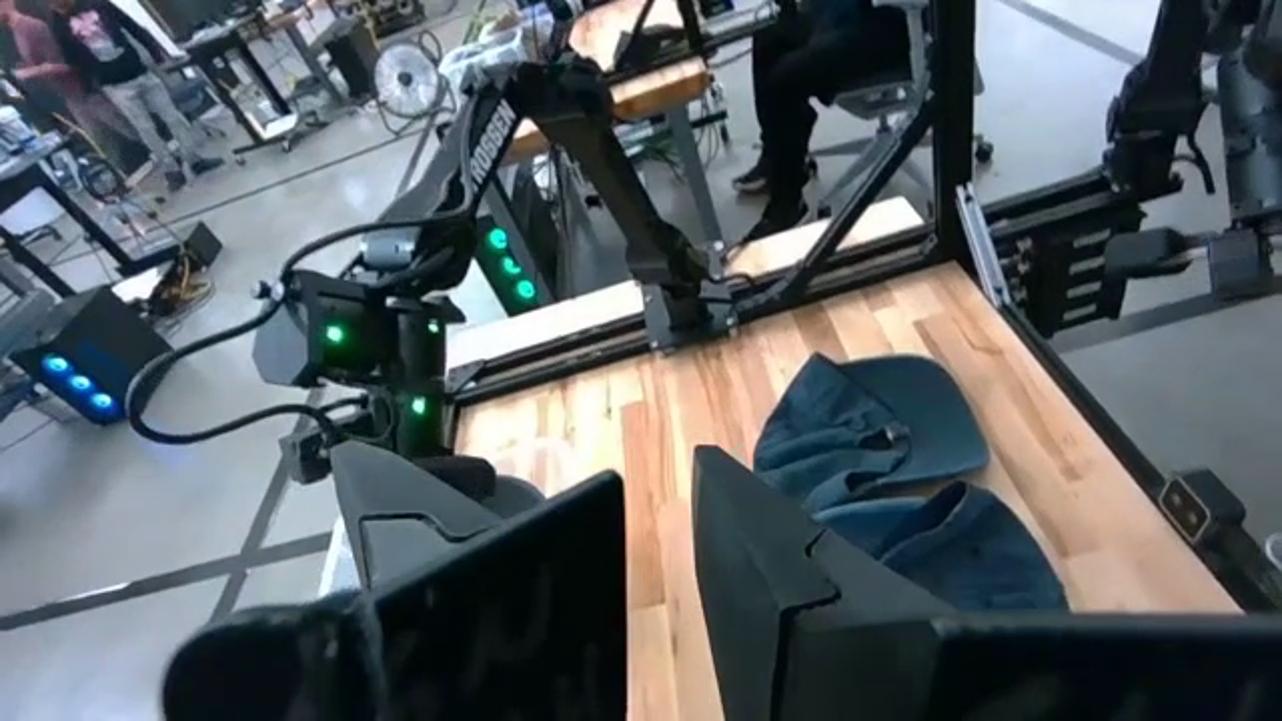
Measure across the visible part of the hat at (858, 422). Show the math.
Physical size ≈ 23.0 cm
Edge pixels: (756, 448), (964, 396)
Size in pixels = √((964 − 756)² + (448 − 396)²) = 214 px
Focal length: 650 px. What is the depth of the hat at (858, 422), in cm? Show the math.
Depth = focal length × physical size / size in pixels = 650 × 23.0 / 214 = 69.9 cm
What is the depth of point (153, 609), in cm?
214.2
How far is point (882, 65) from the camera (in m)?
2.098
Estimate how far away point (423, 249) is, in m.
0.503
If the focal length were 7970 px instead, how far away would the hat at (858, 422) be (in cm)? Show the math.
Depth = focal length × physical size / size in pixels = 7970 × 23.0 / 214 = 856.6 cm
